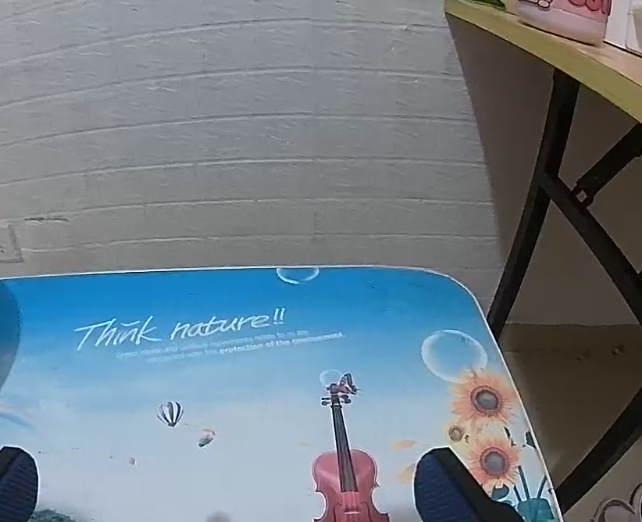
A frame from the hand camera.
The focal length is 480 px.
Query: What's the camera's distance to the point at (583, 520) in inches?
Result: 29.0 inches.
Query: Which one is deeper in the image, the point at (12, 428) or the point at (265, 78)?
Result: The point at (265, 78).
Query: distance from camera to the point at (461, 431) in inches?
Result: 10.7 inches.
Query: I need to know if the point at (396, 327) is closer than 7 inches to the camera. Write 1 for yes and 0 for no.
Result: 0
